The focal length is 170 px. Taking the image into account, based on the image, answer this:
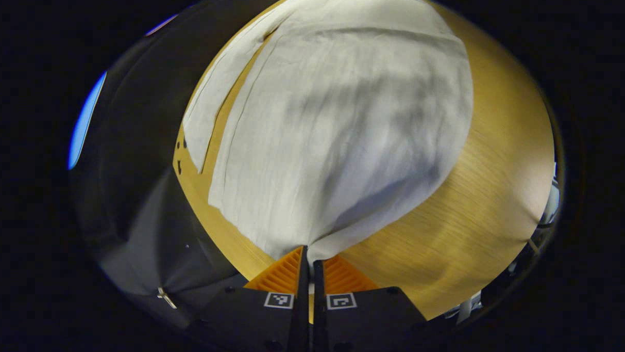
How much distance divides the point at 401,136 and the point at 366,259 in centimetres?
10.4

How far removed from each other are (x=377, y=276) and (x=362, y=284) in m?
0.039

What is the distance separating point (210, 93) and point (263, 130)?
0.762 feet

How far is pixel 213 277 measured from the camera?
1.331ft

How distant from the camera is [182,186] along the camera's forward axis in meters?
0.335

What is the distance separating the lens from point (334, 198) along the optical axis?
0.117 metres

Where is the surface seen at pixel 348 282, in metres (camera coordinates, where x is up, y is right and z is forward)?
(-0.071, 0.021, 0.077)

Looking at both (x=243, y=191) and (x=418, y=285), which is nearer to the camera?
(x=418, y=285)

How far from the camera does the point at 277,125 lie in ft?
0.487

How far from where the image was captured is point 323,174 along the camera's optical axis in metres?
0.122

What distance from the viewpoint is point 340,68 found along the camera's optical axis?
11.4 cm

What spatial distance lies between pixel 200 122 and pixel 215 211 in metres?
0.211

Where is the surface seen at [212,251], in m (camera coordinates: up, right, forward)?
(-0.323, -0.384, 0.485)

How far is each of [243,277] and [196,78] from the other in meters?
0.795

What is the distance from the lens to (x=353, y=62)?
108mm

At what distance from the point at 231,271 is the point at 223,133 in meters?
0.578

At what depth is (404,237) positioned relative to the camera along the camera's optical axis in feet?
0.306

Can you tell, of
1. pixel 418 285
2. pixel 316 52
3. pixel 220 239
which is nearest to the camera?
pixel 418 285

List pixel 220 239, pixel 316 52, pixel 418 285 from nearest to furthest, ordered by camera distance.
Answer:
1. pixel 418 285
2. pixel 316 52
3. pixel 220 239

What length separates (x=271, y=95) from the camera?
156 millimetres

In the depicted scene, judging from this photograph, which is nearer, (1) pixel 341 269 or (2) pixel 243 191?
(1) pixel 341 269

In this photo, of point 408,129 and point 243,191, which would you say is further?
point 243,191

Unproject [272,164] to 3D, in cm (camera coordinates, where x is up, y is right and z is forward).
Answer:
(1.2, -3.7, 15.0)
